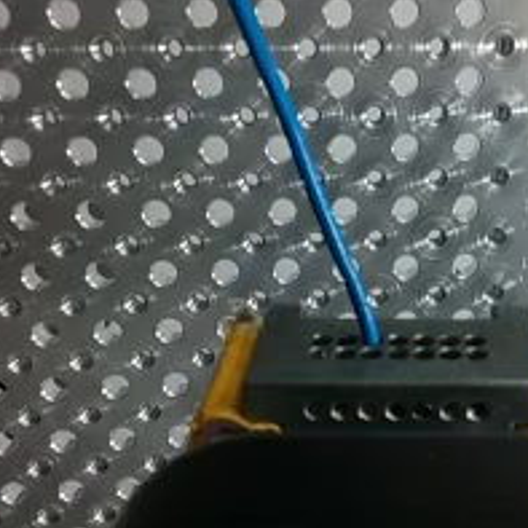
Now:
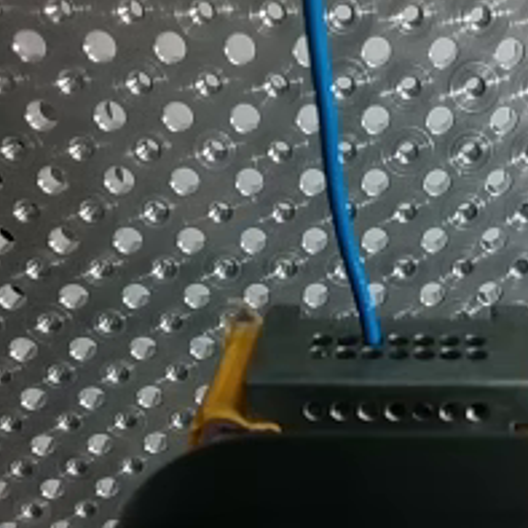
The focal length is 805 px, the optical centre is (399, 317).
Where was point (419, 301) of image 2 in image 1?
hidden
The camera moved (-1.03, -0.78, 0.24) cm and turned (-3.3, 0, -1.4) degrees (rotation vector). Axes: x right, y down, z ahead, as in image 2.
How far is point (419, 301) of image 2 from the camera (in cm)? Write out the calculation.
Same point in image 1: hidden, so can't triangulate
Depth by eye ~ 31.1 cm
